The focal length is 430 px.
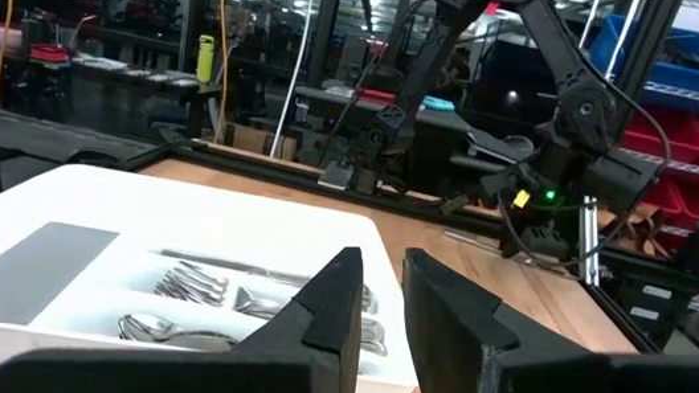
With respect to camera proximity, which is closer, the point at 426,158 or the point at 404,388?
the point at 404,388

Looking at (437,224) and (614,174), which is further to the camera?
(437,224)

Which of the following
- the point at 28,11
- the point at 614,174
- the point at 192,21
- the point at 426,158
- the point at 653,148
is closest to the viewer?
the point at 614,174

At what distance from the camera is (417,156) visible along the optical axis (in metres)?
1.153

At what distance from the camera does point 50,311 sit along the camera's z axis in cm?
27.7

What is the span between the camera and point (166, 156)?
79.3 centimetres

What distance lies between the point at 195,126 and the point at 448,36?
2075mm

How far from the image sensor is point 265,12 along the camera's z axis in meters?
3.195

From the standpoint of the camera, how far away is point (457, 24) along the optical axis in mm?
655

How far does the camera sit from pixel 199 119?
96.50 inches

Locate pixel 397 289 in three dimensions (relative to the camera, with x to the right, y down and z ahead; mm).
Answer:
(45, 87, 403)

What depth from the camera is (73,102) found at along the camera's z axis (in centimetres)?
315.3

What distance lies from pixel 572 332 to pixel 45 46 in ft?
8.029

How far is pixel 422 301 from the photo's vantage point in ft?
0.285

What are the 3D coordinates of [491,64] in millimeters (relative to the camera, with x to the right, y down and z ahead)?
(950, -887, 2898)

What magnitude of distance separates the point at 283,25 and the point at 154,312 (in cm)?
324.7

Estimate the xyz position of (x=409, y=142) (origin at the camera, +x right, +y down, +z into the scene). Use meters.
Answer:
(0.104, -0.095, 0.753)

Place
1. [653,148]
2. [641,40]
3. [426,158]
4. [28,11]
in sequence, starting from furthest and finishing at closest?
[653,148], [28,11], [426,158], [641,40]

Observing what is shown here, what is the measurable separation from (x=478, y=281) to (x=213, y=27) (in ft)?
10.383

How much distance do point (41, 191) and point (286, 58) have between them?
3.028 metres

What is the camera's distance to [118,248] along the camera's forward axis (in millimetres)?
373

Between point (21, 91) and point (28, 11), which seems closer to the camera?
point (28, 11)

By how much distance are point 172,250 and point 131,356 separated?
1.422 ft
